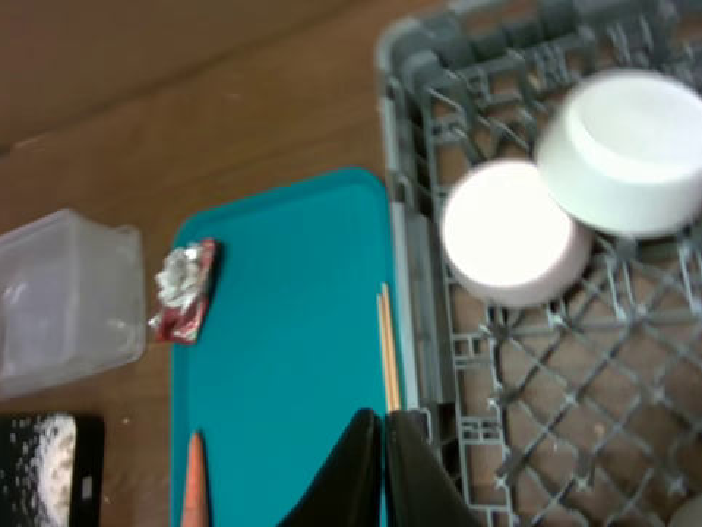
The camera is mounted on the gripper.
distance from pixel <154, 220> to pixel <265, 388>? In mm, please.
298mm
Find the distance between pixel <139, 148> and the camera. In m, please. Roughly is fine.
0.71m
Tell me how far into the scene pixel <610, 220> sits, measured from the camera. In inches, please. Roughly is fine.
12in
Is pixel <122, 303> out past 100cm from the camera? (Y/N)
N
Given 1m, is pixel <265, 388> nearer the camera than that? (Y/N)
Y
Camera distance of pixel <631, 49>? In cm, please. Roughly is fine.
39cm
